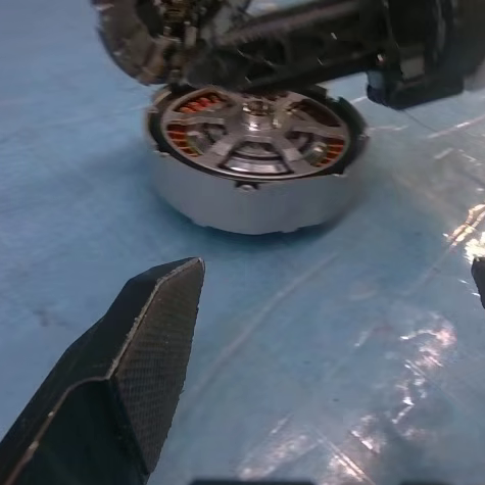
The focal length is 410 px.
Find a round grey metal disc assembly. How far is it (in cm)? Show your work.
Pixel: (245, 163)
Opposite edges: (152, 161), (360, 160)
Apparent size = sqrt((360 - 152)^2 + (161 - 160)^2) = 208 px
Physical size: about 7.7 cm
Depth = focal length * physical size / apparent size = 410 * 7.7 / 208 = 15.2 cm
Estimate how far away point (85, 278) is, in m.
0.136
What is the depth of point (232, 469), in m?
0.102
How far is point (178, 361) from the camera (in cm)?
8.5
